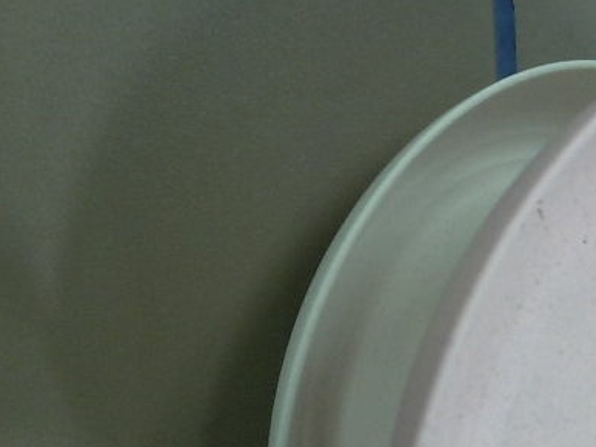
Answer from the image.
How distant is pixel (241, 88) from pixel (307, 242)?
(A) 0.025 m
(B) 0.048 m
(B)
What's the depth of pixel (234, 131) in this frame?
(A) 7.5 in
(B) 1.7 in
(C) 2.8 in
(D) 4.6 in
(A)
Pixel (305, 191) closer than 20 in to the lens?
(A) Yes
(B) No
(A)
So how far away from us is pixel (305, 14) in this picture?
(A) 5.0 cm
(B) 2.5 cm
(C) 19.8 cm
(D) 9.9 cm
(C)
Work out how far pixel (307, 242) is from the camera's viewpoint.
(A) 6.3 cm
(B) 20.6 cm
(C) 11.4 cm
(B)
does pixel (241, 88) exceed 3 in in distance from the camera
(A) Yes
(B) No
(A)
